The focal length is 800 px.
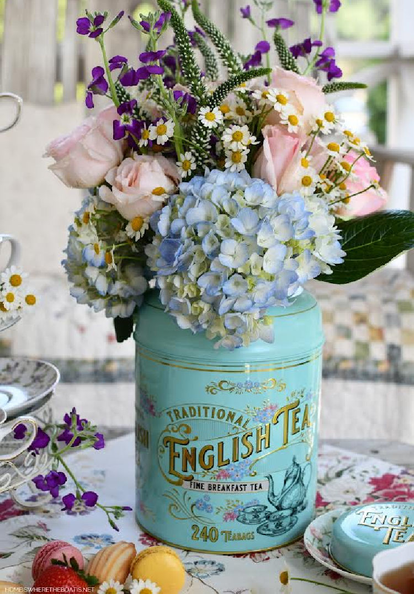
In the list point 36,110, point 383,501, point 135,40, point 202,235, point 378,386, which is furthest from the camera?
point 135,40

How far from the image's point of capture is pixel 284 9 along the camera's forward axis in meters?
2.86

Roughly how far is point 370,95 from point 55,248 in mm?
2156

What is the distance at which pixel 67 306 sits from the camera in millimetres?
1760

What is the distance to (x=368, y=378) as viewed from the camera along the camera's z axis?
1.75 m

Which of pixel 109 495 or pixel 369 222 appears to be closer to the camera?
pixel 369 222

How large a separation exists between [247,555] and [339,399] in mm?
1082

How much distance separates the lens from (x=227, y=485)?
2.24ft

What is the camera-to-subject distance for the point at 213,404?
665mm

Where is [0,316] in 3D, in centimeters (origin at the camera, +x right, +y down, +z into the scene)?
(-17, 2, 65)

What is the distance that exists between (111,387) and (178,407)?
1104 mm

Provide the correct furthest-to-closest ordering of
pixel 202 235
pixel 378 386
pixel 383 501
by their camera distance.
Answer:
1. pixel 378 386
2. pixel 383 501
3. pixel 202 235

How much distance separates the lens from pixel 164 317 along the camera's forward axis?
68 centimetres

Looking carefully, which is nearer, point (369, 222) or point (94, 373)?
point (369, 222)

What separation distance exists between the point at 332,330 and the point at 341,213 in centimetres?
104

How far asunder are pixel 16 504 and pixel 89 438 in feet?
0.51

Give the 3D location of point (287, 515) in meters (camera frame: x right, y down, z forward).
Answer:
(0.07, 0.20, 0.71)

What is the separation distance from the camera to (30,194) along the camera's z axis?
2.32m

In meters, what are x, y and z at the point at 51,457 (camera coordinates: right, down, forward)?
(-0.14, 0.15, 0.72)

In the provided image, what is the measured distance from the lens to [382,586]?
0.53 m

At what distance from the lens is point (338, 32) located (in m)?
3.99

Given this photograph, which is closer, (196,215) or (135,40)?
(196,215)

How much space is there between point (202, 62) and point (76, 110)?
530 millimetres
